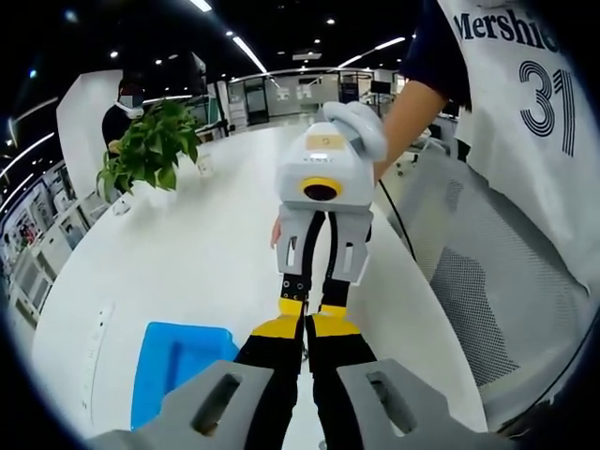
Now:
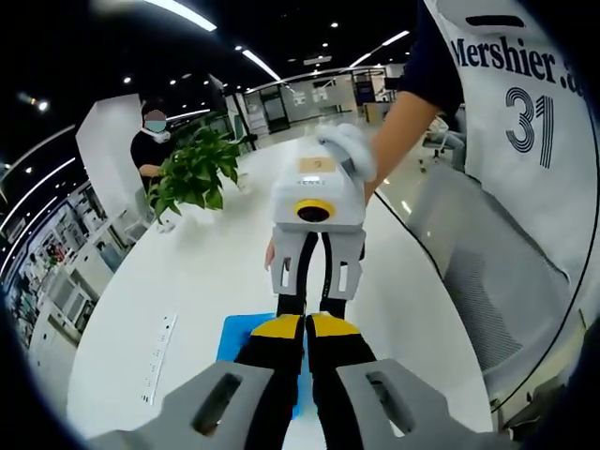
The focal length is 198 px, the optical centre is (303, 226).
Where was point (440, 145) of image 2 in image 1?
[420, 150]
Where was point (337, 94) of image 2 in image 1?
[321, 93]
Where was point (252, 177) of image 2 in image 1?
[216, 160]
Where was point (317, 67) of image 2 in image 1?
[305, 63]
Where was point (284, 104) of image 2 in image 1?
[266, 97]
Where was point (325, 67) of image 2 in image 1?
[313, 64]
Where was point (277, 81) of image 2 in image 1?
[263, 73]
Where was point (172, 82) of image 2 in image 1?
[158, 61]
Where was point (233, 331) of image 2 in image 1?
[160, 339]
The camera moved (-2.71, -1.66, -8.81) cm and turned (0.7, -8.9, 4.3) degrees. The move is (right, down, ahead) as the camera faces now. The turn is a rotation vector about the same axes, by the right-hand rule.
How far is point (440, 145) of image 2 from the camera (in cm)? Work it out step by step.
Same point in image 1: (420, 150)
Lens distortion: too large to triangulate
Depth by eye ≈ 180.2 cm
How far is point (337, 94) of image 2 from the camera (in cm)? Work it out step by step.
Same point in image 1: (321, 93)
Lens distortion: too large to triangulate
Depth by eye ≈ 510.5 cm
